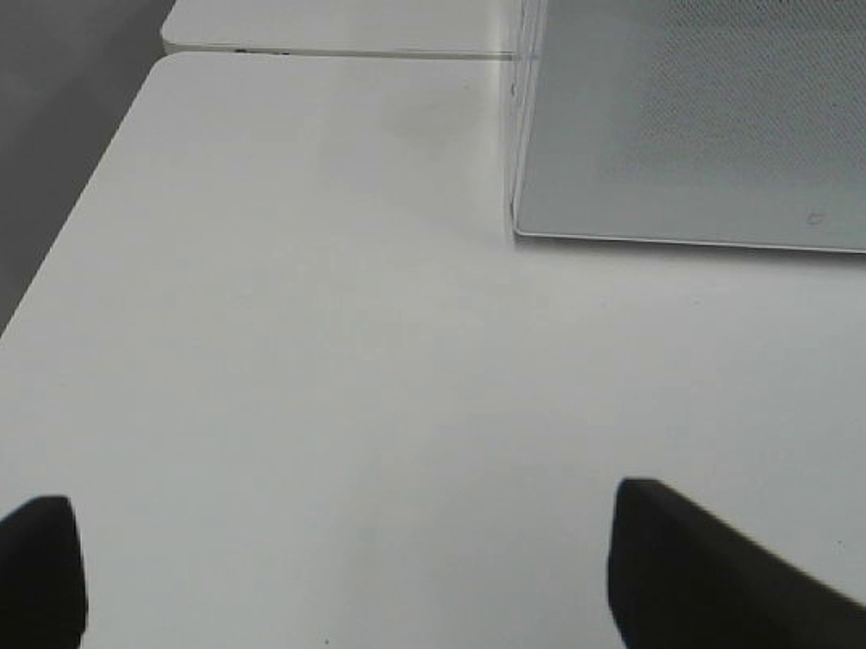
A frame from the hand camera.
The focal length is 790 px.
Give the lateral move that would center the gripper on the microwave at x=696, y=129. [cm] Leave out the unit. Positive means right. 18.8
Find the depth of the microwave at x=696, y=129. [cm] Leave out the unit. 42.8
